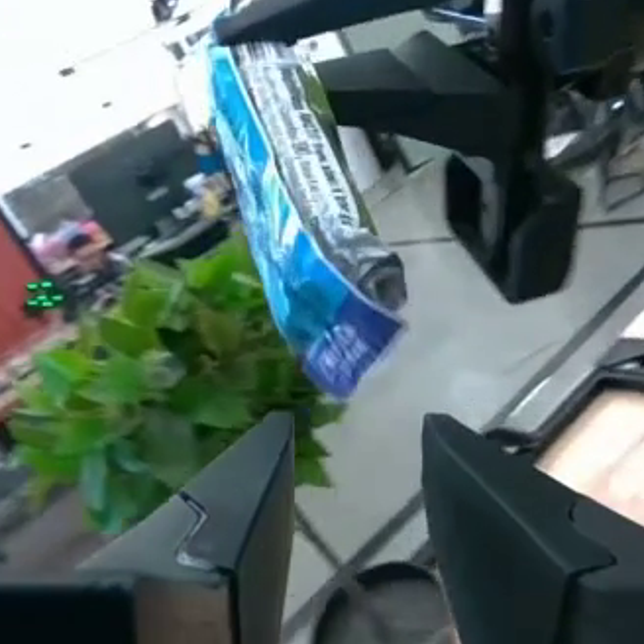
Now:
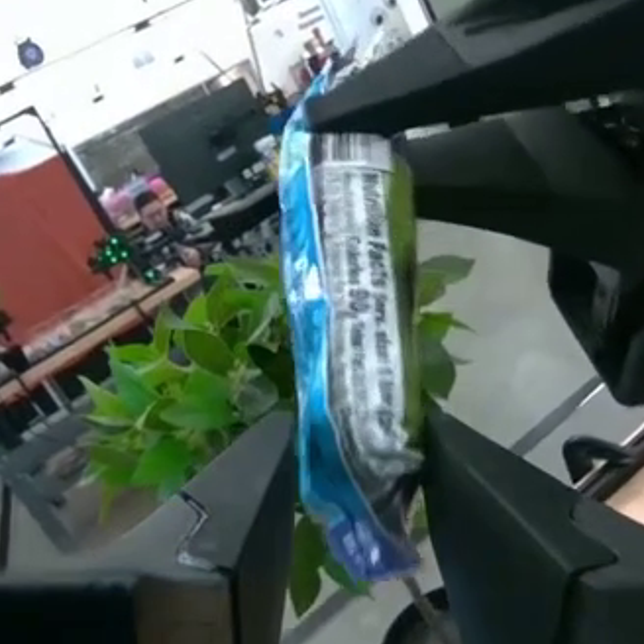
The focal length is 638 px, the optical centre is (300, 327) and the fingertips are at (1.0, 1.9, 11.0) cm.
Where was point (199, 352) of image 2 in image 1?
[113, 338]
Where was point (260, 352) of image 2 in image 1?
[167, 334]
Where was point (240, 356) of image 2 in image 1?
[151, 340]
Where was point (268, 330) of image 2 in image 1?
[169, 314]
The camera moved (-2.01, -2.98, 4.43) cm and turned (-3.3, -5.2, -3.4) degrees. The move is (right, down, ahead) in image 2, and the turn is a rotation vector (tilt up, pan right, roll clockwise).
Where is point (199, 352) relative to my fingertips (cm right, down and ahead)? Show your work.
Same point in image 1: (113, 338)
Lens distortion: small
With the camera's turn undone = (113, 338) rotated by (3.3, 5.2, 3.4) degrees = (175, 292)
Shift in y = 292 - 352 = -60 px
Pixels from centre = 292 - 327 = -35 px
Depth = (focal length · move down - pixels from centre · move ahead) / shift = (638 · (-2.98) - (-35) · 4.43) / (-60) = (-1901.24 - (-155.05)) / (-60) = -1746.19 / (-60) = 29.1 cm
Right of the camera = (x - centre x) · depth / focal length = (199 - 300) · 29.1 / 638 = -4.6 cm
Down from the camera = (y - centre y) · depth / focal length = (352 - 327) · 29.1 / 638 = 1.1 cm
From the fingertips = (right, down, depth) - fingertips = (-4.6, 1.1, 29.1) - (1.0, 1.9, 11.0) = (-5.6, -0.8, 18.1) cm
Between the fingers? no
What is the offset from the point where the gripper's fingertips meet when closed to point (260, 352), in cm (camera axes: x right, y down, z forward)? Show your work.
Same point in image 1: (167, 334)
Lens distortion: small
With the camera's turn undone = (167, 334) rotated by (3.3, 5.2, 3.4) degrees = (227, 291)
Shift in y = 291 - 352 = -61 px
Pixels from centre = 291 - 327 = -36 px
Depth = (focal length · move down - pixels from centre · move ahead) / shift = (638 · (-2.98) - (-36) · 4.43) / (-61) = (-1901.24 - (-159.48)) / (-61) = -1741.76 / (-61) = 28.6 cm
Right of the camera = (x - centre x) · depth / focal length = (260 - 300) · 28.6 / 638 = -1.8 cm
Down from the camera = (y - centre y) · depth / focal length = (352 - 327) · 28.6 / 638 = 1.1 cm
From the fingertips = (right, down, depth) - fingertips = (-1.8, 1.1, 28.6) - (1.0, 1.9, 11.0) = (-2.8, -0.8, 17.6) cm
Between the fingers? no
